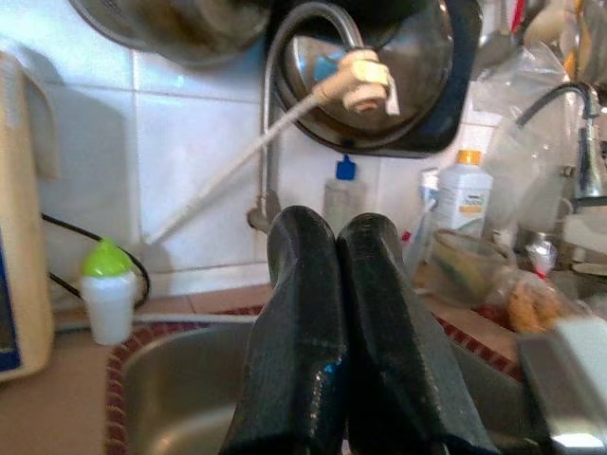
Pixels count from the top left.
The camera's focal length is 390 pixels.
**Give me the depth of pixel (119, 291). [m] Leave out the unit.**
0.407

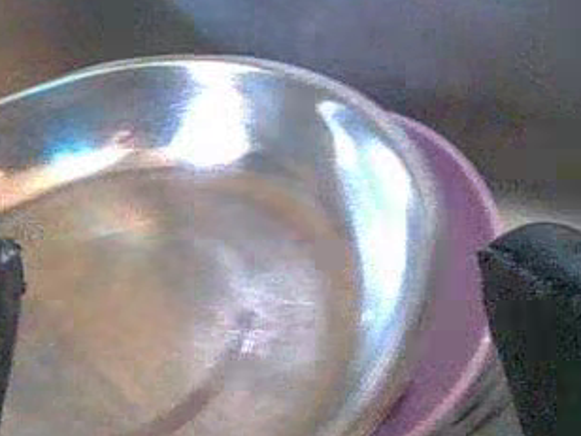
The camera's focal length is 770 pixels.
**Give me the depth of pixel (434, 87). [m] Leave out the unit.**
0.358

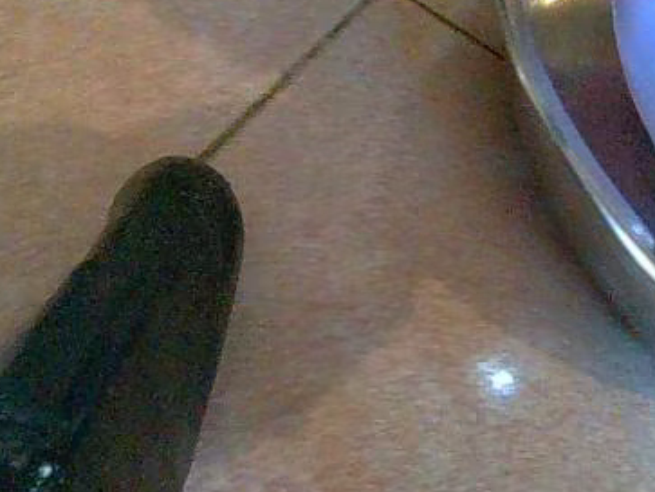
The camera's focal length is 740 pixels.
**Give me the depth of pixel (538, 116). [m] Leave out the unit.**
0.109

